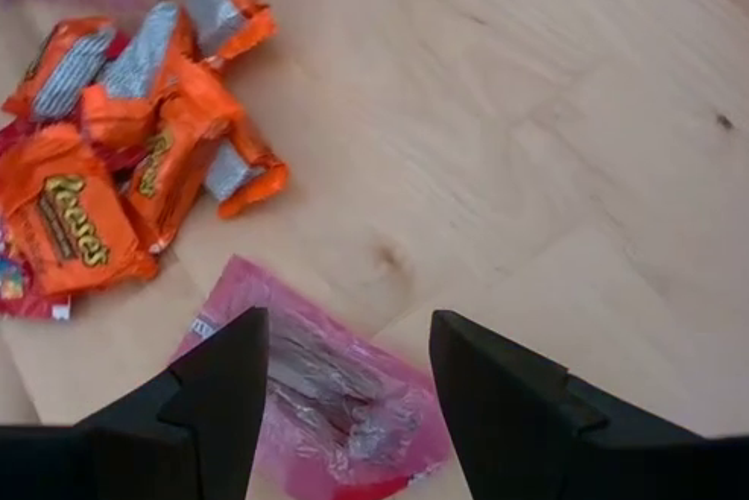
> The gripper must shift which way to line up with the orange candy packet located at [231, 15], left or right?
left
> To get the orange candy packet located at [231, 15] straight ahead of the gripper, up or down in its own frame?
Up.
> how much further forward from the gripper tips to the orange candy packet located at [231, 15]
Approx. 14.0 cm.
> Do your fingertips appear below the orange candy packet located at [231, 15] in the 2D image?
Yes.
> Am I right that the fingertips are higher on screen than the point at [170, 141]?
No.
